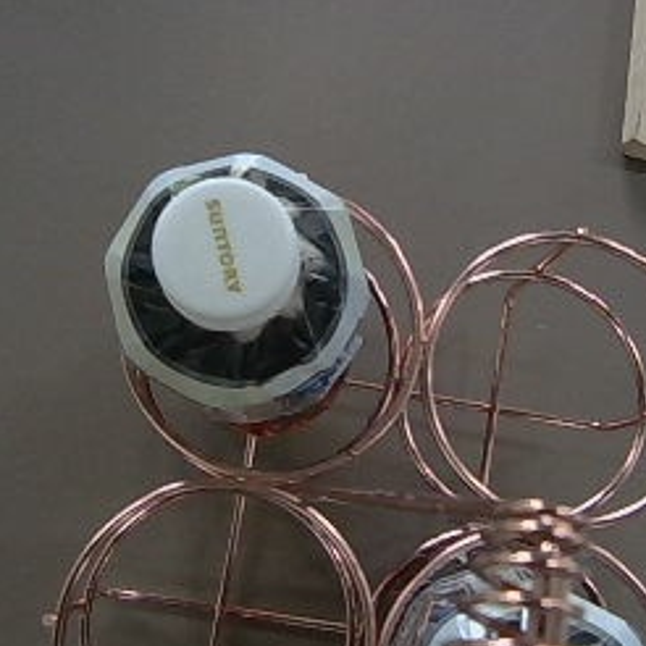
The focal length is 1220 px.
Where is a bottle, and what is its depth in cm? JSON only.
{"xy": [235, 277], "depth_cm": 30.5}
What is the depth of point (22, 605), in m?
0.435
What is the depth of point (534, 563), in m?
0.323
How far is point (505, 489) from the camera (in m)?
0.477
